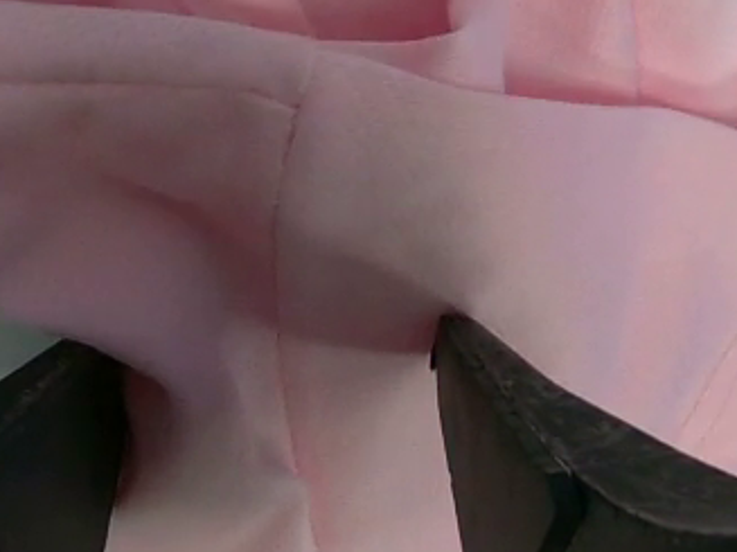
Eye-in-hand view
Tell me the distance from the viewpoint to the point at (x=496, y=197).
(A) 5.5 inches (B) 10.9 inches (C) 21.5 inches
(A) 5.5 inches
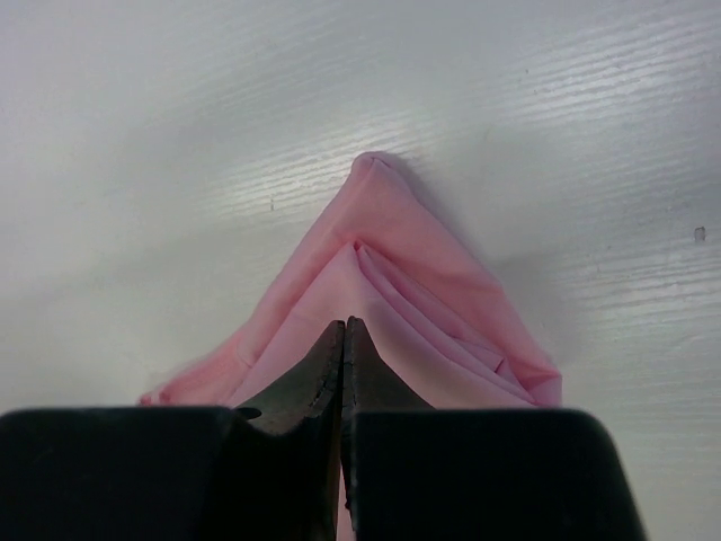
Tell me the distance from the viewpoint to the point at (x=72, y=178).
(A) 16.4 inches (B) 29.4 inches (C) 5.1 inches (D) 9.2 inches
(D) 9.2 inches
